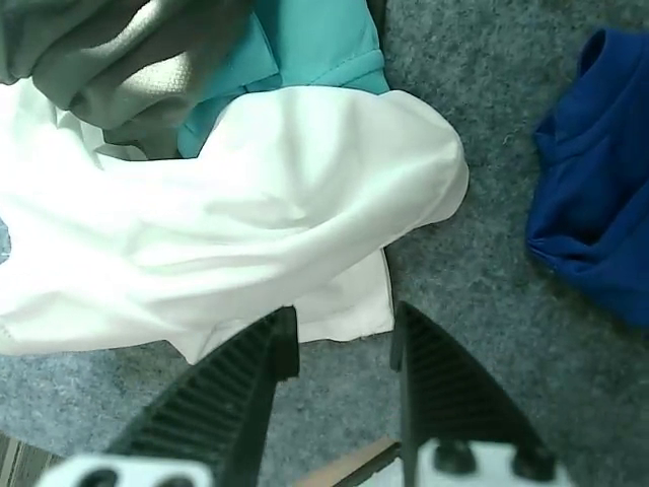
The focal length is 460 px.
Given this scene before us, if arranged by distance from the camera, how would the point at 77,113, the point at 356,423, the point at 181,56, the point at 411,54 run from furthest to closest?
the point at 356,423, the point at 411,54, the point at 77,113, the point at 181,56

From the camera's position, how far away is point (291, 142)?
0.168 m

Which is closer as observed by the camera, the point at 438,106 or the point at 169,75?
the point at 169,75

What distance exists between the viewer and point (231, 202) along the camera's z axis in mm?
159

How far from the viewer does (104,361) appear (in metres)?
0.262

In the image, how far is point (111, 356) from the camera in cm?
26.2

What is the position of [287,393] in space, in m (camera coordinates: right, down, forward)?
(-0.020, 0.083, 0.255)

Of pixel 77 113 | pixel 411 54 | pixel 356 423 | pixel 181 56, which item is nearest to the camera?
pixel 181 56

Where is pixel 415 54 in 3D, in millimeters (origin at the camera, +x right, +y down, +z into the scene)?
(44, -90, 218)

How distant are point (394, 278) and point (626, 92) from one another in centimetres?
12.8

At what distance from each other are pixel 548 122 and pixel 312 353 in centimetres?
16.4

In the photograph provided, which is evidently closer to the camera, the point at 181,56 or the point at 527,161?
the point at 181,56

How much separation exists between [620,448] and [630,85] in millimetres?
191

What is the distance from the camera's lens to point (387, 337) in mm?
243

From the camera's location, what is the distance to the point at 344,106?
18.1 cm

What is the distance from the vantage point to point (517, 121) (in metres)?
0.221

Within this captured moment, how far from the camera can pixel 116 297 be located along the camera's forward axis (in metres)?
0.170

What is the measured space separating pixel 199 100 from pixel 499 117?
140mm

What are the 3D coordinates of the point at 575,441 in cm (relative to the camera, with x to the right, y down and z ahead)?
(13.7, 10.7, 25.0)

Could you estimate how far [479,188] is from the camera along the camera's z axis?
0.228 meters

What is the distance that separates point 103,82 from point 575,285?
0.223 m

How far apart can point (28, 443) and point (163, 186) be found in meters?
0.212

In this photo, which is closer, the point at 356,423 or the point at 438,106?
the point at 438,106
